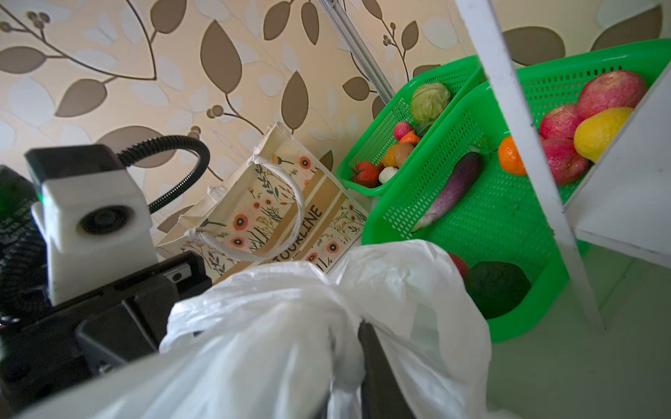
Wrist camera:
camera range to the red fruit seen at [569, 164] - 28 centimeters
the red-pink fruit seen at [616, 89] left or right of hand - right
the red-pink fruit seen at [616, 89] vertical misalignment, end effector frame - 8 centimeters up
